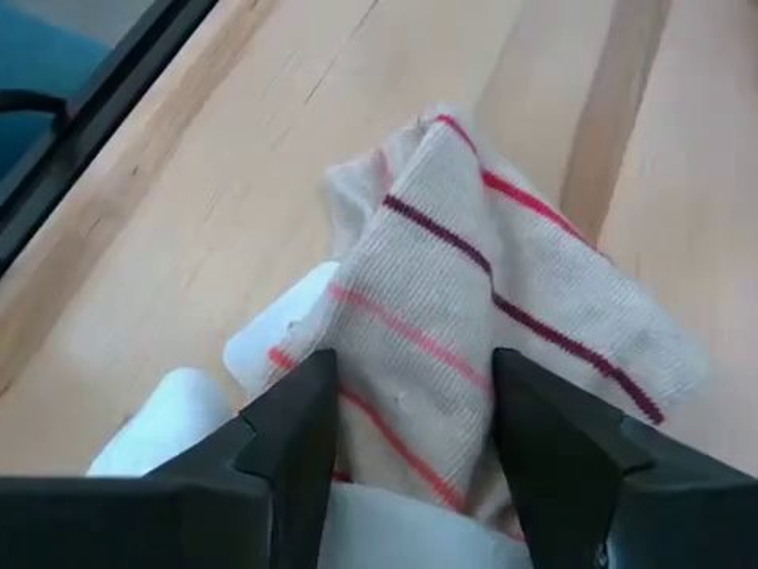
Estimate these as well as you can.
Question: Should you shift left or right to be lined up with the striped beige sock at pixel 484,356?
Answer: Right.

